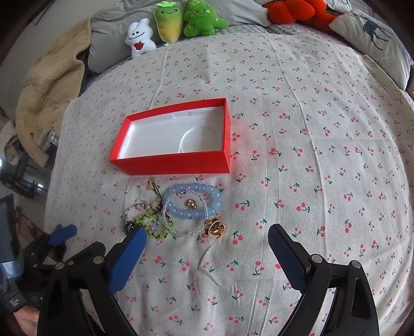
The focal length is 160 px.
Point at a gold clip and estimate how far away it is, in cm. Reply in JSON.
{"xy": [214, 227], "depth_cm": 19.5}
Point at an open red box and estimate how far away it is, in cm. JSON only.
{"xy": [174, 163], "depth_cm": 20.3}
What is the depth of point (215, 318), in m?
0.141
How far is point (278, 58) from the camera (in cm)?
26.9
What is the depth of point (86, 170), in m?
0.296
